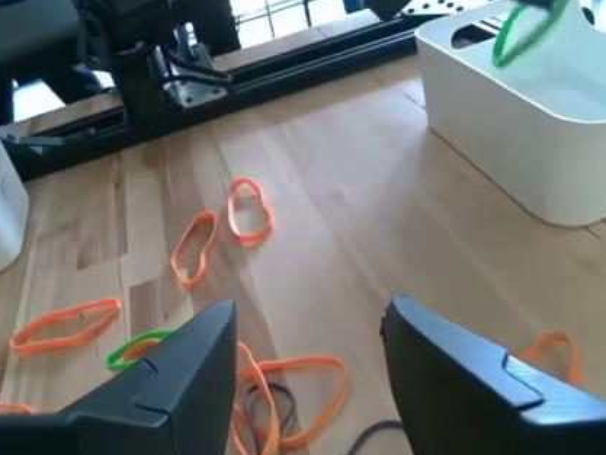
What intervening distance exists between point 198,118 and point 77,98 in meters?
0.306

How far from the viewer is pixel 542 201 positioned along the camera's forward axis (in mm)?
307

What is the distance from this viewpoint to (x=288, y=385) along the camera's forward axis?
0.843ft

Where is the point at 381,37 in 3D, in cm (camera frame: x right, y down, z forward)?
(9.3, -22.8, 57.5)

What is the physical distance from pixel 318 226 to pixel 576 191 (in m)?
0.164

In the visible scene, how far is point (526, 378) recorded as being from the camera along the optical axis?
2.70 inches

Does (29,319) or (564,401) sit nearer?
(564,401)

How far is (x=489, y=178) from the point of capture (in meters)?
0.361

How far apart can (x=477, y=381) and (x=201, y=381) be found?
3.9 centimetres

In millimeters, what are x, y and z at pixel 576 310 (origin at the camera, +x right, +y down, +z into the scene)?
(148, 45, 264)

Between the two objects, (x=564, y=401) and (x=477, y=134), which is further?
(x=477, y=134)

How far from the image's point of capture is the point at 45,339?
31.2 centimetres

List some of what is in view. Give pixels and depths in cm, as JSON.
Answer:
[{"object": "table", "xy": [298, 367], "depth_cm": 26.5}]

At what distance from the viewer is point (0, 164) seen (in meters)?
0.402

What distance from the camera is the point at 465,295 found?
0.930 feet

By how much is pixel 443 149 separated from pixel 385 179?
59 mm

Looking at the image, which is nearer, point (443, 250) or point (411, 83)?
point (443, 250)

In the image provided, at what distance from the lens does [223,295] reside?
0.315 m
